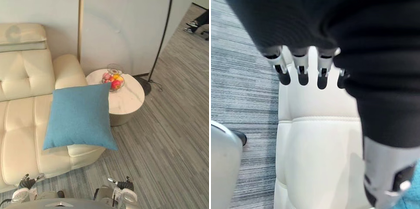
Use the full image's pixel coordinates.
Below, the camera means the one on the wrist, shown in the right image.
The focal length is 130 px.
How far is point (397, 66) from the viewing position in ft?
0.131

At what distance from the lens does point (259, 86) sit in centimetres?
55.2

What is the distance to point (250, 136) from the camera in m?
0.513

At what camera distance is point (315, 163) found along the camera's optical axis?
0.772ft

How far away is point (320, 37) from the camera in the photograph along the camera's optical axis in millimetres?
63

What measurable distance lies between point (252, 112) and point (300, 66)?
1.495 feet

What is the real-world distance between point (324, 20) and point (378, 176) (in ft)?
0.246

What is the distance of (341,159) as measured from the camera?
228 mm

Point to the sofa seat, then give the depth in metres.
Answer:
(318, 152), 0.237 metres

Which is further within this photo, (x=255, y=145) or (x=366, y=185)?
(x=255, y=145)

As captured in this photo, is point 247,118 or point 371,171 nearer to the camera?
point 371,171

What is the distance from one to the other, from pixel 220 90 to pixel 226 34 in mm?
225

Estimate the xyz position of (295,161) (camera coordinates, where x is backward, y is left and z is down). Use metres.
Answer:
(-0.273, 0.043, 0.121)

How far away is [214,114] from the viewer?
0.475 m

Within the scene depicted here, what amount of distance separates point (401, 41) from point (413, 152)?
46mm

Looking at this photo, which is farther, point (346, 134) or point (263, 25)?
point (346, 134)

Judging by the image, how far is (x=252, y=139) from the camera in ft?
1.688

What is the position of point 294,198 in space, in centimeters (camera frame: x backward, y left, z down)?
(-25.4, 4.1, 18.5)
